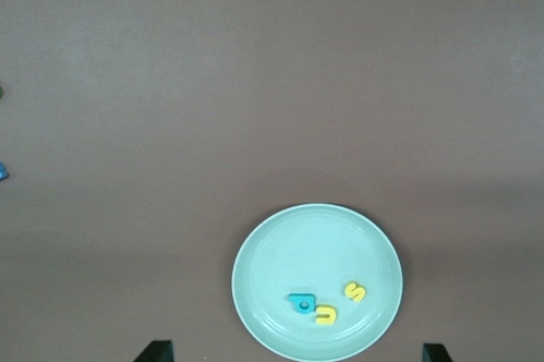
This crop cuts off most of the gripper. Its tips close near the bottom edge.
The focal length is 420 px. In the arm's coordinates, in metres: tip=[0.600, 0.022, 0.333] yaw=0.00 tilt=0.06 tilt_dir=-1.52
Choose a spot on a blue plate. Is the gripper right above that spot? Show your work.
Blue plate: pixel (311, 249)
Spot straight below the gripper: (316, 203)
Offset right in the picture ≈ -0.008 m
Offset up in the picture ≈ -0.061 m
Picture right, in the arm's axes = (cos(yaw), sin(yaw)) = (cos(0.00), sin(0.00)) = (1.000, 0.000)
Picture up, in the arm's axes = (-sin(yaw), cos(yaw)) = (0.000, 1.000)
Move = offset right × picture right + offset up × picture up = -0.008 × (1.000, 0.000) + (-0.061) × (0.000, 1.000) = (-0.008, -0.061) m
Target = tip + move = (0.600, 0.022) + (-0.008, -0.061) = (0.592, -0.039) m
Distance to move = √((-0.008)² + (-0.061)²) = 0.062 m
Lined up (within 0.02 m)? 0.062 ≥ 0.02, so no
